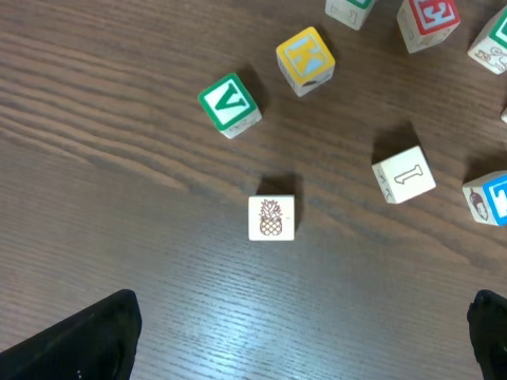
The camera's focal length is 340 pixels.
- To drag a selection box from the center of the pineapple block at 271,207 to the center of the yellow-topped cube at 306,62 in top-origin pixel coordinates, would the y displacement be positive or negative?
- negative
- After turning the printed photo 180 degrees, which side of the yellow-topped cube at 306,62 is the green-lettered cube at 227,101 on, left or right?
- right
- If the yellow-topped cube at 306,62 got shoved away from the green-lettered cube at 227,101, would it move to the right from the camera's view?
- yes
